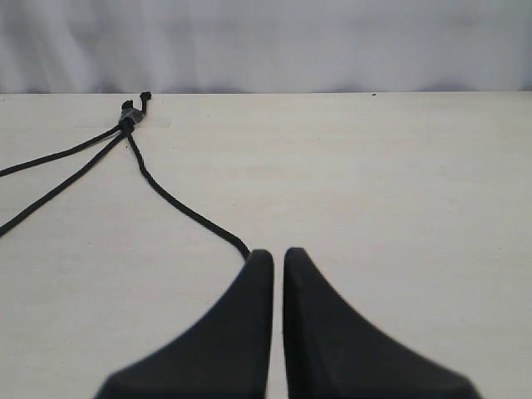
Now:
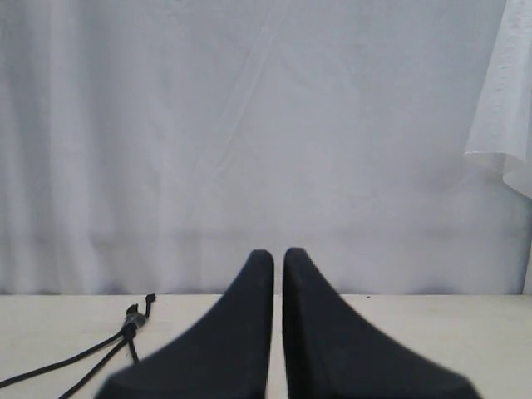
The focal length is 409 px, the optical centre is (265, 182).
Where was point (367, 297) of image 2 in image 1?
[373, 94]
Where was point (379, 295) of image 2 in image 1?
[385, 93]
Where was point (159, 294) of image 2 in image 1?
[154, 93]
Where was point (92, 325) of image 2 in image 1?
[88, 120]
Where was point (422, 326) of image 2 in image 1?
[427, 120]
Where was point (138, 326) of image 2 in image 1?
[135, 121]
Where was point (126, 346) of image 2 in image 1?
[125, 139]
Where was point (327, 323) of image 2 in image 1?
on the gripper
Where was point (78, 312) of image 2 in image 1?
[71, 108]
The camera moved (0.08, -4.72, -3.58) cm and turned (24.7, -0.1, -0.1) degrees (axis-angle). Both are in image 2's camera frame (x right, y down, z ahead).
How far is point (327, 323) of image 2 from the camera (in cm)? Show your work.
Match in image 1: it moves with the camera, so can't triangulate
Estimated depth ~ 7.6 cm
